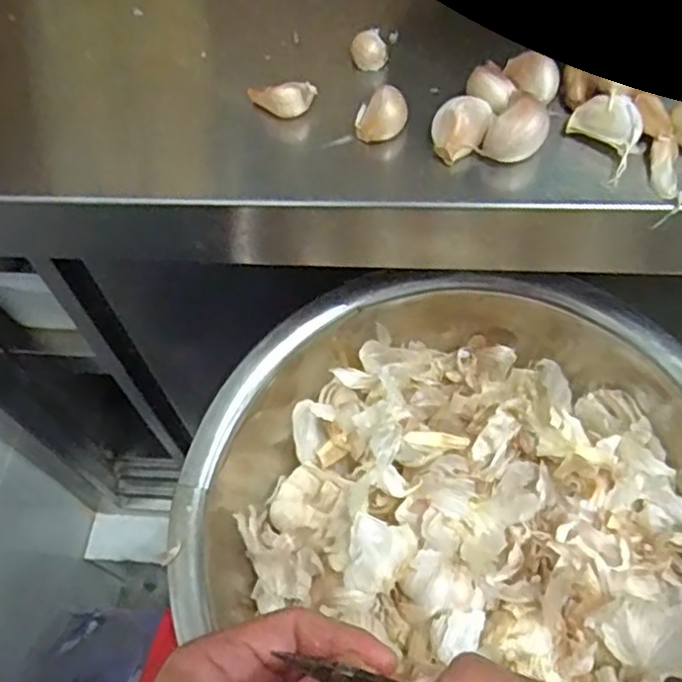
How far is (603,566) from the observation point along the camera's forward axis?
0.381 m

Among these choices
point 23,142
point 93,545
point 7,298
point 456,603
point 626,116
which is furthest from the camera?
point 93,545

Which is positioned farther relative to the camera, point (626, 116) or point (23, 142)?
point (23, 142)

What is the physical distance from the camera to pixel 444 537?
395 mm

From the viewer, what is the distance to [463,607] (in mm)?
383

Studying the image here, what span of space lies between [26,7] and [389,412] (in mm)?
372

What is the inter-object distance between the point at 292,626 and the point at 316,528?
0.527 feet

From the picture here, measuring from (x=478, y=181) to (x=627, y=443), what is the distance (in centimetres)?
19.5

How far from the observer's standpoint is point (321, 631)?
0.830 feet

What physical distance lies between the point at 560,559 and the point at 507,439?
3.10 inches

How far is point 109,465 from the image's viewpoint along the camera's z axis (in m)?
0.868

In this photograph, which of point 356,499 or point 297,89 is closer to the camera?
point 297,89

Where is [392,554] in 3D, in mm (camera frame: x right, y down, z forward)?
(30, 124, 393)

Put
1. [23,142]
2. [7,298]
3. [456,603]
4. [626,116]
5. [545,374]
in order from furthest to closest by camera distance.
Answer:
[7,298] > [23,142] > [545,374] > [456,603] > [626,116]

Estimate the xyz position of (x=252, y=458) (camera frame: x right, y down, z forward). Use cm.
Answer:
(-5.7, 7.6, 43.5)

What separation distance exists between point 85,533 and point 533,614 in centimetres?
68.6

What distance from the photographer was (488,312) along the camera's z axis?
48.4cm

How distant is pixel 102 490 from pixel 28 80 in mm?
526

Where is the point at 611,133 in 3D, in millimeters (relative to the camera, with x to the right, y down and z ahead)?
(122, -93, 302)

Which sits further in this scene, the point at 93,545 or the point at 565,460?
the point at 93,545

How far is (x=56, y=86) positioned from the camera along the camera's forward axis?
0.477 meters

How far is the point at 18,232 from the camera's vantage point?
0.419m

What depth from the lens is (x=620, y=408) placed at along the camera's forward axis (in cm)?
41.8
